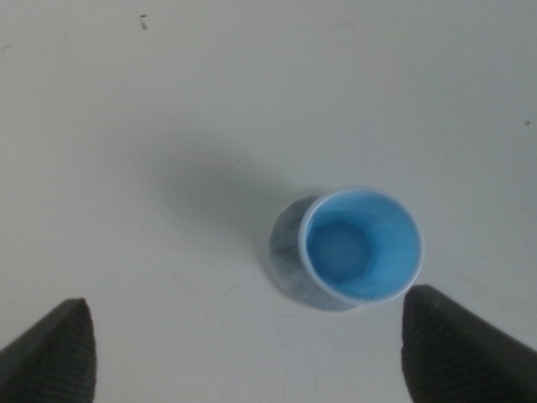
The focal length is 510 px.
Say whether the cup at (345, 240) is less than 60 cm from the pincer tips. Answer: Yes.
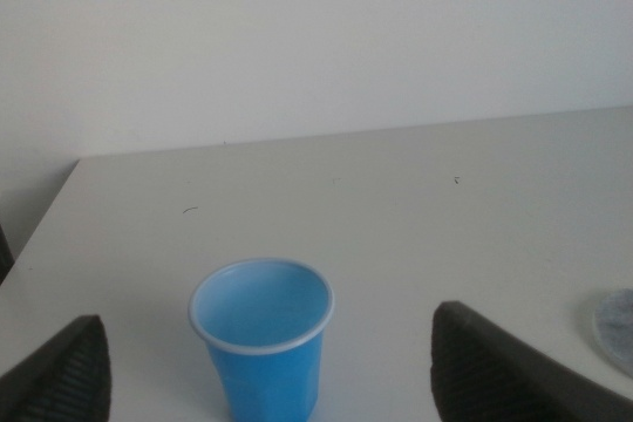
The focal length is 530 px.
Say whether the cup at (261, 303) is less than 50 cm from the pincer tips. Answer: Yes.
